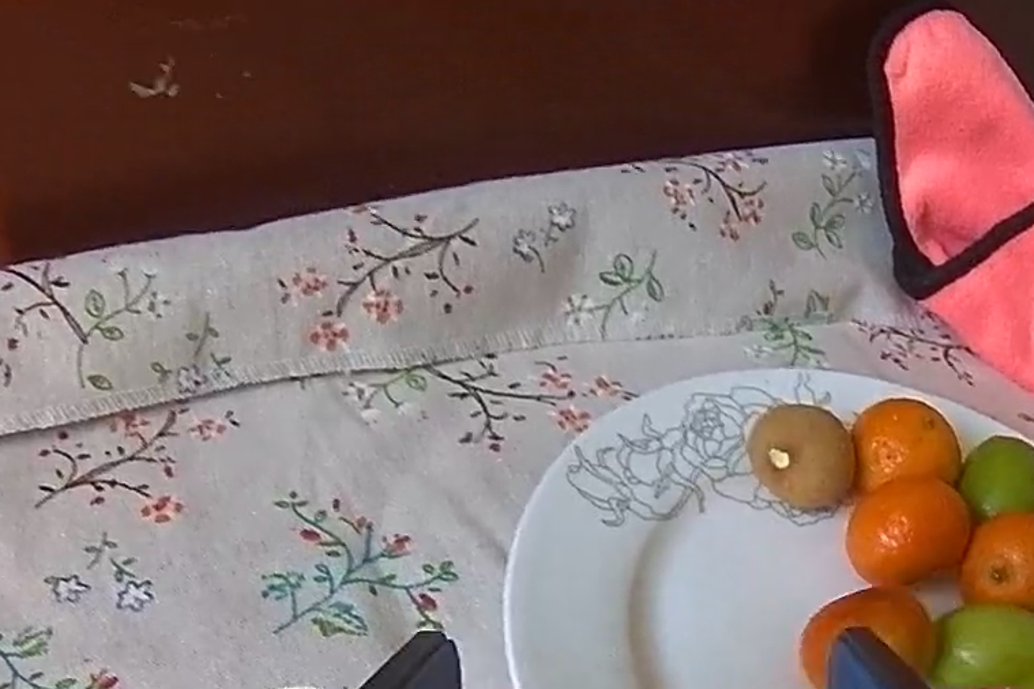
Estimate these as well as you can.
To reach the floral cloth @ (160, 484), the brown fruit @ (796, 445) would have to move horizontally in the image, toward the left.
To reach the small orange @ (1015, 557), the floral cloth @ (160, 484) would have to move horizontally in the image, toward the right.
Sliding the small orange @ (1015, 557) over to the brown fruit @ (796, 445) would move it in the image in this vertical direction: up.
